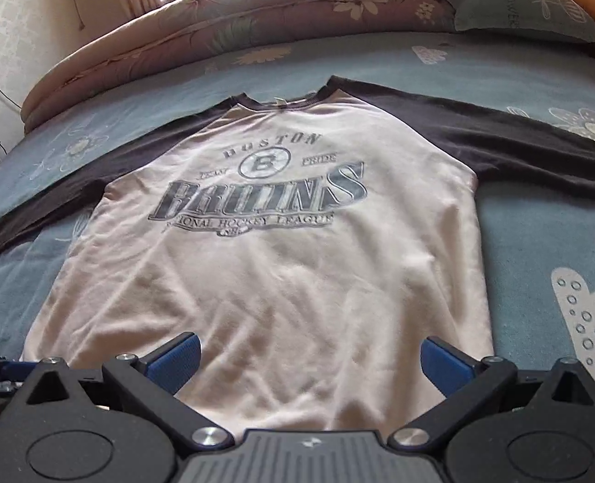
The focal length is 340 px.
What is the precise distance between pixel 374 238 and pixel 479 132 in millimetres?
201

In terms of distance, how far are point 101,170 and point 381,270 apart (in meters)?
0.465

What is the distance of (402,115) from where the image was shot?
399 mm

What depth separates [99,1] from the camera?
180.6 cm

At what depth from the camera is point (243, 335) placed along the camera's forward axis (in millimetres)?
229

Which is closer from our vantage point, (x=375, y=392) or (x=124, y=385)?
(x=124, y=385)

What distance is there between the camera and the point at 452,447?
0.048m

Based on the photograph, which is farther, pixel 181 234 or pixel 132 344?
pixel 181 234

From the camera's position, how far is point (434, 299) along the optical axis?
21.3cm

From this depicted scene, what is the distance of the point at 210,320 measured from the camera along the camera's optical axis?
0.243 meters

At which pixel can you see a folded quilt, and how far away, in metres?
(231, 20), 0.827 metres

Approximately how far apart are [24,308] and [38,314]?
0.065m

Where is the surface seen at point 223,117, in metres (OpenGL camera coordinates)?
(-0.116, 0.195, -0.504)

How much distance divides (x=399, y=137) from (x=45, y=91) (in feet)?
4.653

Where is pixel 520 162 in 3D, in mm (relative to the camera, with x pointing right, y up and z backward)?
(221, 82, -284)

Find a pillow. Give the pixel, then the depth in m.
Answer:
(521, 6), 0.548 m

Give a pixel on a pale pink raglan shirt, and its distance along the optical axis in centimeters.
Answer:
(273, 273), 26.3 centimeters

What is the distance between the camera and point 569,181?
0.255m

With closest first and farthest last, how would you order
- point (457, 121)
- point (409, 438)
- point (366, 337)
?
1. point (409, 438)
2. point (366, 337)
3. point (457, 121)

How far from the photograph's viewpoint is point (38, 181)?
1.852 ft

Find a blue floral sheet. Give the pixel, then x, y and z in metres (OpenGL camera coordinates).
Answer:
(576, 264), at (0.225, -0.015, -0.210)
